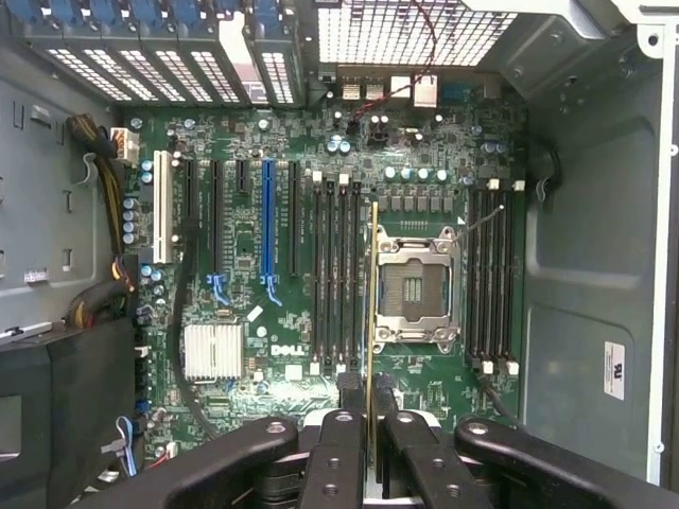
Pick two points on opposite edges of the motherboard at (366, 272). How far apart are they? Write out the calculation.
True span ≈ 30.4 cm
Edges: (140, 283), (521, 265)
Span in the image = √((521 − 140)² + (283 − 265)²) = 381 px
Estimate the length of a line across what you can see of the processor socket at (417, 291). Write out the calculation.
True span ≈ 8.3 cm
Edges: (416, 341), (419, 238)
Span in the image = √((419 − 416)² + (341 − 238)²) = 103 px
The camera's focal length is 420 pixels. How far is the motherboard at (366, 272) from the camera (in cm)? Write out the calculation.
Distance = focal length × true span ÷ span in the image = 420 × 30.4 ÷ 381 = 33.5 cm
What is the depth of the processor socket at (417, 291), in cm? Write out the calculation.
Distance = focal length × true span ÷ span in the image = 420 × 8.3 ÷ 103 = 33.8 cm
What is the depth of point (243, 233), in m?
0.334
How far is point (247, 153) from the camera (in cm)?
33.2
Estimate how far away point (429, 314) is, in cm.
33.6
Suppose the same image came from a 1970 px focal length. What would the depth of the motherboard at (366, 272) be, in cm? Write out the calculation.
Distance = focal length × true span ÷ span in the image = 1970 × 30.4 ÷ 381 = 157.2 cm
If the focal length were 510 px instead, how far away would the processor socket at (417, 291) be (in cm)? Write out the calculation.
Distance = focal length × true span ÷ span in the image = 510 × 8.3 ÷ 103 = 41.1 cm
